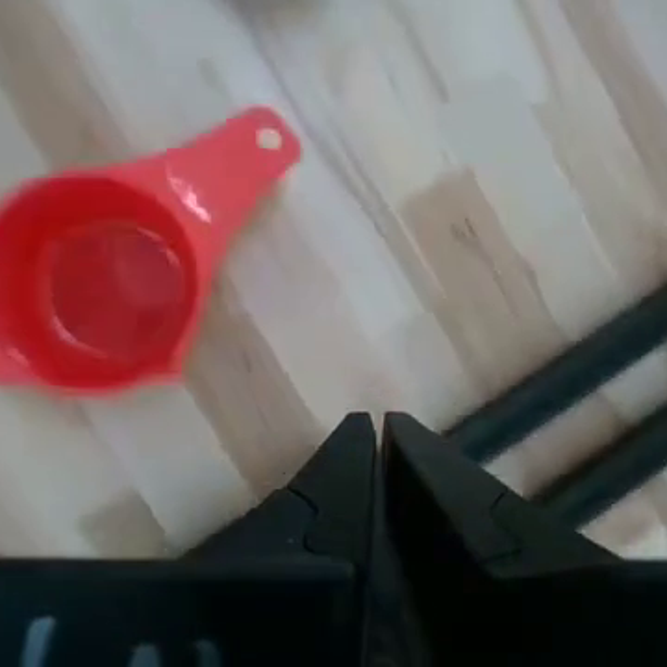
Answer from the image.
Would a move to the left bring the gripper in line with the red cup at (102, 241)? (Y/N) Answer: Y.
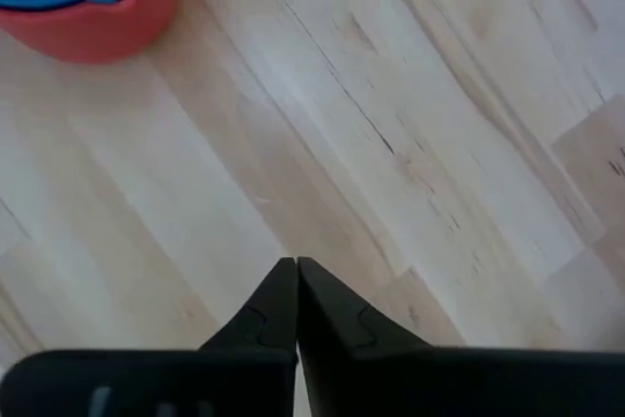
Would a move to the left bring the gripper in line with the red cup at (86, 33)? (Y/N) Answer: Y.
